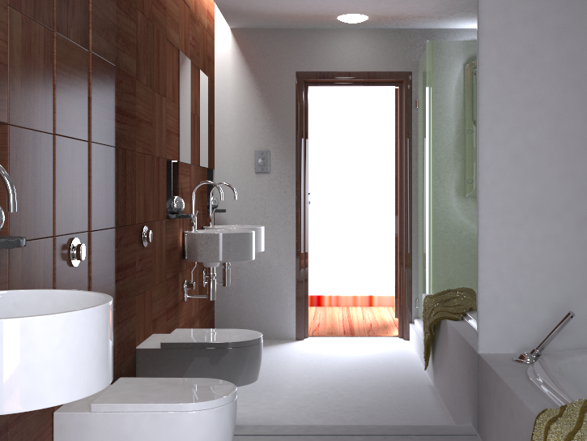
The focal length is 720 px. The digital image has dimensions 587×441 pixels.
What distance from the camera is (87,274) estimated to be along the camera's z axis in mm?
2582

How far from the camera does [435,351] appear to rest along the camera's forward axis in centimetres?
284

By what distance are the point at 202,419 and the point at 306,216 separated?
0.91 m

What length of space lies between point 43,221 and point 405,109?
4.64 ft

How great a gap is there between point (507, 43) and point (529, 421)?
1477mm

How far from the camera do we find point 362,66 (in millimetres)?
2815

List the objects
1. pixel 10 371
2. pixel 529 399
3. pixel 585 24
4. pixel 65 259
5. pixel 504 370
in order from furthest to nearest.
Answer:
pixel 585 24, pixel 504 370, pixel 65 259, pixel 529 399, pixel 10 371

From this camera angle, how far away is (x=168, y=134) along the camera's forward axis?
9.40 feet

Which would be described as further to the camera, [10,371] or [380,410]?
[380,410]

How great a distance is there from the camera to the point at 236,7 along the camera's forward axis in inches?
111

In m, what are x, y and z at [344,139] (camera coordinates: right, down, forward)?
(0.20, -0.32, 2.83)

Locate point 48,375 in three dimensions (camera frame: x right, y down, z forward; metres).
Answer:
(-0.44, 0.28, 1.33)

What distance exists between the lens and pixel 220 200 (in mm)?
2863

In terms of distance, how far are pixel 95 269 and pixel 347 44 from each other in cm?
128

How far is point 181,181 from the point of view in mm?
2868

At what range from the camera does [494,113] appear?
2.82 metres

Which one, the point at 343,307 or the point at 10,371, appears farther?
the point at 343,307

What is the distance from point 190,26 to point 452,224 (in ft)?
4.27

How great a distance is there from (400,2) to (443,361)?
143 cm

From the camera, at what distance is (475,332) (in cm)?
283

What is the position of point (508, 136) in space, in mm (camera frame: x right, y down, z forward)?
(860, -334, 2818)

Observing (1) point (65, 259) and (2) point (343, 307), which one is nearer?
(1) point (65, 259)

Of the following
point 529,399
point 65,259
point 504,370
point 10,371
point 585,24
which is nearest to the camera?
point 10,371
